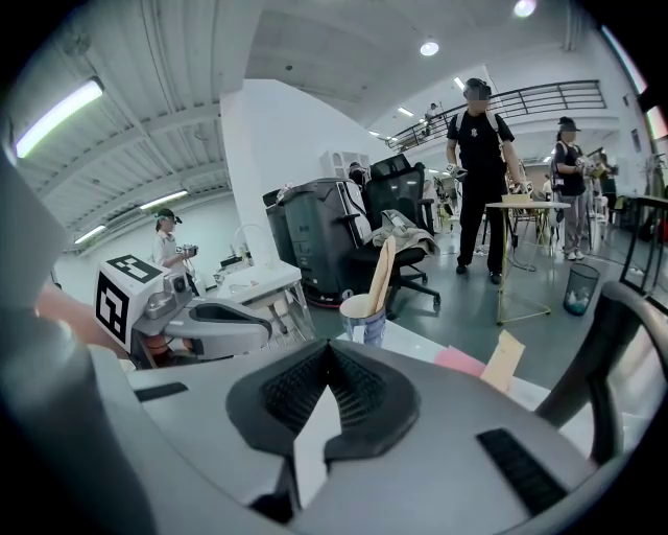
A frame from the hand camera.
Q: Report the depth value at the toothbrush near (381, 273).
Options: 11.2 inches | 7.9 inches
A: 7.9 inches
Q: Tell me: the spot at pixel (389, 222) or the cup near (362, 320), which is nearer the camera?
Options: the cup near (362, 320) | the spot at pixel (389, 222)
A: the cup near (362, 320)
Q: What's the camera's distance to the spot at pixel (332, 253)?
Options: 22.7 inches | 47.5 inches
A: 47.5 inches
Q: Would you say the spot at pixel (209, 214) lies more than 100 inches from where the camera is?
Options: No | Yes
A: Yes
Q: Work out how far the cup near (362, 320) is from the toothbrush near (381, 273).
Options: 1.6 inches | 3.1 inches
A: 3.1 inches
